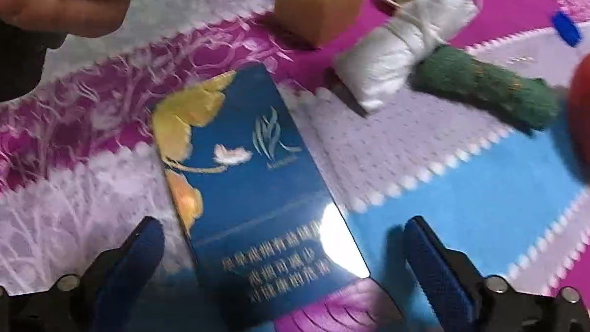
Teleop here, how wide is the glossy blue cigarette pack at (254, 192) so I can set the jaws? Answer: Roughly 7cm.
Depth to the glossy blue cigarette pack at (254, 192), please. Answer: Roughly 14cm.
